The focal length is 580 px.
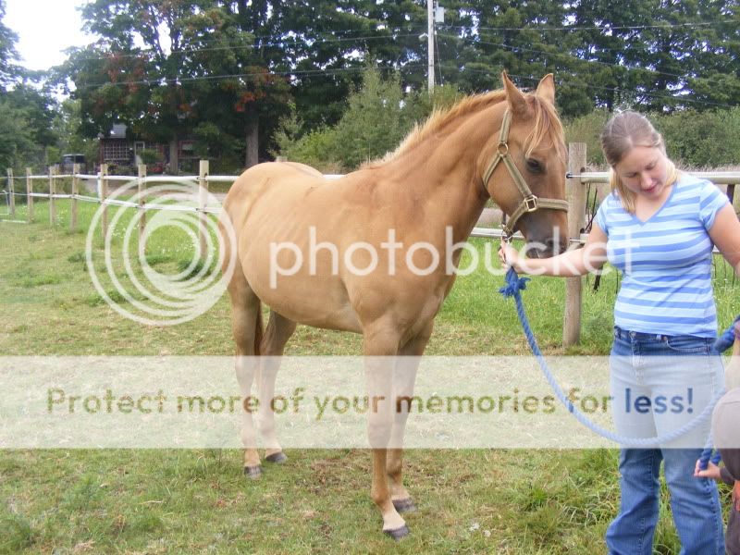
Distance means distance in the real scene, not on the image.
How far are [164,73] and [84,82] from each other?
4.85 metres

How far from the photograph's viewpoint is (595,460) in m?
3.07

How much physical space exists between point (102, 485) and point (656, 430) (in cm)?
282

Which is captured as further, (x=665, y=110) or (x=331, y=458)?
(x=665, y=110)

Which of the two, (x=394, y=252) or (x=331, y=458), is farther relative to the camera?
(x=331, y=458)

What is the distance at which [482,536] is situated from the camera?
106 inches

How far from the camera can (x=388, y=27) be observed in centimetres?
3509

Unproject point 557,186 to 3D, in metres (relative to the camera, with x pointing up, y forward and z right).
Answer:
(0.38, 2.41, 0.78)

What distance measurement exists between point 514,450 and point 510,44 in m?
36.5

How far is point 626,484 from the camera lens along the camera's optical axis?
85.2 inches

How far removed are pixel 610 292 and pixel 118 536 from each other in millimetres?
4950

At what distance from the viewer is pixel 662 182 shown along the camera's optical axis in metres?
1.91

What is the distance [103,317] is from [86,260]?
11.8ft

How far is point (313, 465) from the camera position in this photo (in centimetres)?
354

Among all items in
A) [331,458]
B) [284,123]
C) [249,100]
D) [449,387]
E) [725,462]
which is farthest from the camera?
[249,100]

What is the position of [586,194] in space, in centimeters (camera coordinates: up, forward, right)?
(71, 497, 186)

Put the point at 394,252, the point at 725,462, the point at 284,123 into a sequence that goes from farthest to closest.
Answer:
1. the point at 284,123
2. the point at 394,252
3. the point at 725,462

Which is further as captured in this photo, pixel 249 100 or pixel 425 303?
pixel 249 100

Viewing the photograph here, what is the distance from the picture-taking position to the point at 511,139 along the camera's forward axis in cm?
248

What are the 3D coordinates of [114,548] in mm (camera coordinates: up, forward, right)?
(-1248, 2670, -1180)

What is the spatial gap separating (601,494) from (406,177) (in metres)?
1.82

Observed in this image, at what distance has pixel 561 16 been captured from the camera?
123 feet

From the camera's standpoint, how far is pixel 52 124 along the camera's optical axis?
134 ft
